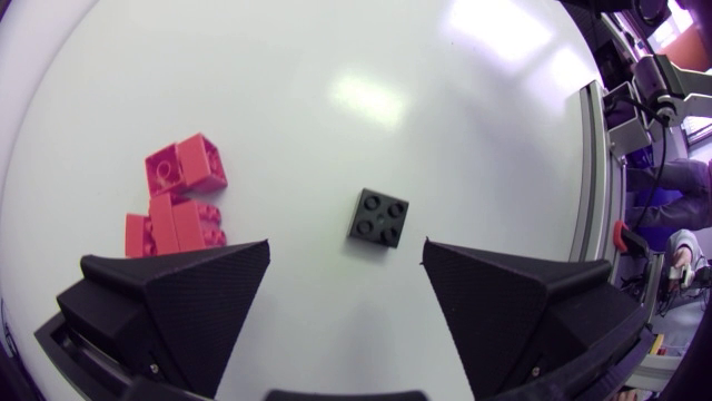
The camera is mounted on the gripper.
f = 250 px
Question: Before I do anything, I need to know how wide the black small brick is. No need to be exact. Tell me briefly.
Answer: Around 31 millimeters across.

